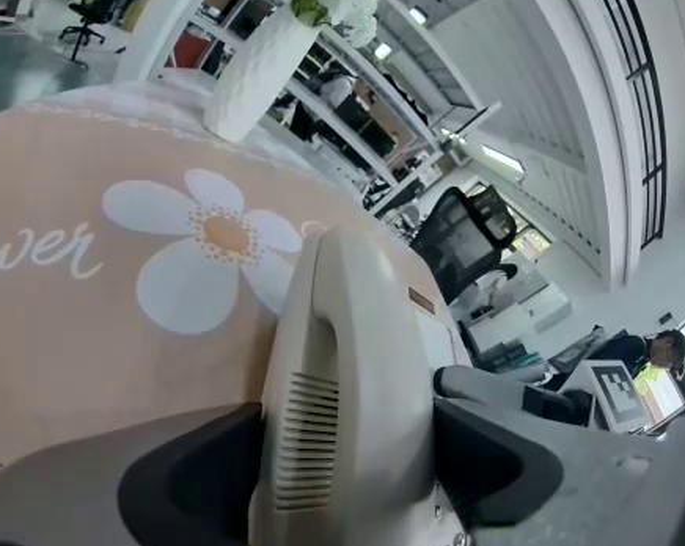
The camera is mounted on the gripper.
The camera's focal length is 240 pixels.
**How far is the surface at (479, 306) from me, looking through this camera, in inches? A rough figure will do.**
About 127 in.

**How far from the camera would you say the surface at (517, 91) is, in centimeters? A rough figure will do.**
I'd say 200 cm.

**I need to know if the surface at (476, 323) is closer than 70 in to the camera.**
No

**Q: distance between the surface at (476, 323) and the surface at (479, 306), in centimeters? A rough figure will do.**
Roughly 28 cm in a straight line.

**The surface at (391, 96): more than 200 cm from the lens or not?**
No

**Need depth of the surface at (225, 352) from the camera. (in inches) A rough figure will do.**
5 in, roughly.

